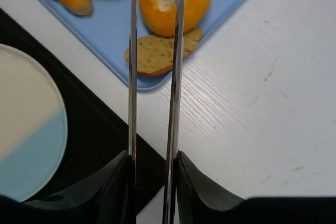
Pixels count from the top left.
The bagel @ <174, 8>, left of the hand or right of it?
right
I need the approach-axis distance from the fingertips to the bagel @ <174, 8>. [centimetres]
18.8
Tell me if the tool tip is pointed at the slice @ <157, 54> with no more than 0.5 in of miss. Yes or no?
No
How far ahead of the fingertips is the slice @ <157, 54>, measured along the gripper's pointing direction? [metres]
0.159
